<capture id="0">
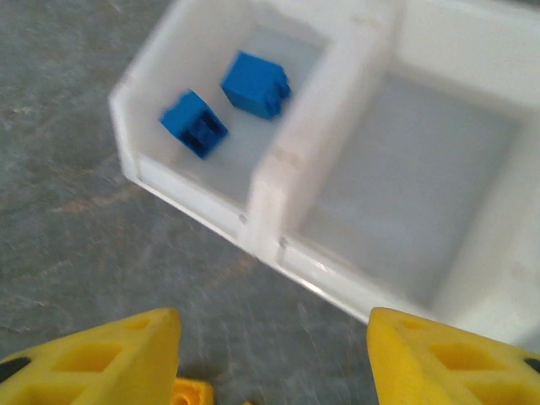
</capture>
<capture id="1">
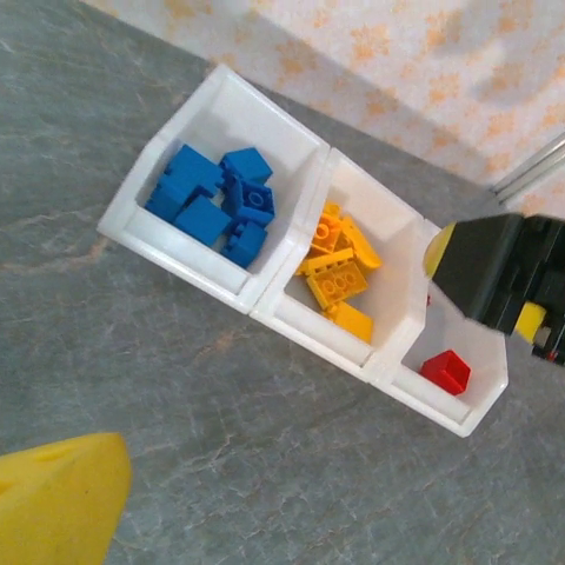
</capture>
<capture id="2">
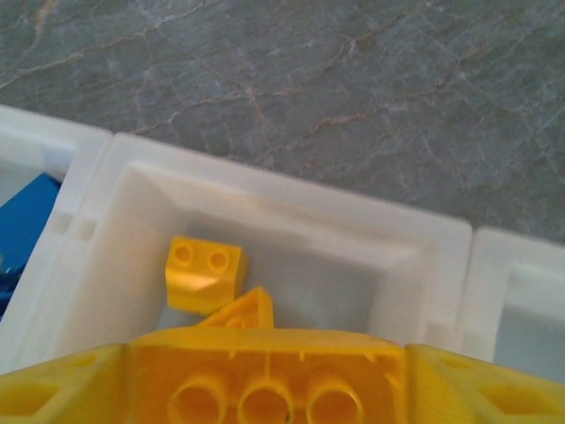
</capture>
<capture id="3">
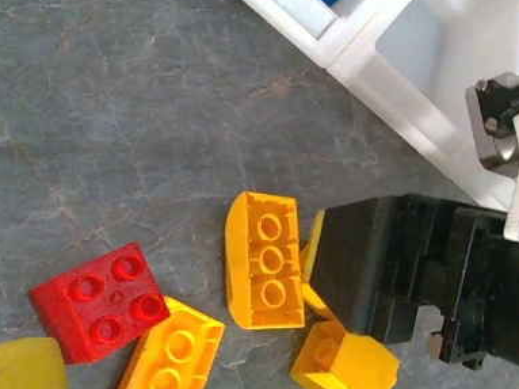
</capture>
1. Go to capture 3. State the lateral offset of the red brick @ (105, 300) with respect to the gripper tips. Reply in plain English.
Centering the tool tip on the red brick @ (105, 300) calls for a sideways translation of 76 millimetres left.
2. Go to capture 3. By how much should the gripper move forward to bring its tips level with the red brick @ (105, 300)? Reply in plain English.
Counting only the direction the gripper points, the red brick @ (105, 300) is ahead of the jaw tips by 76 millimetres.
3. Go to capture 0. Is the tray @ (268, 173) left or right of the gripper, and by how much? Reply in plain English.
The left-right offset of the tray @ (268, 173) with respect to the end effector is 3 millimetres left.
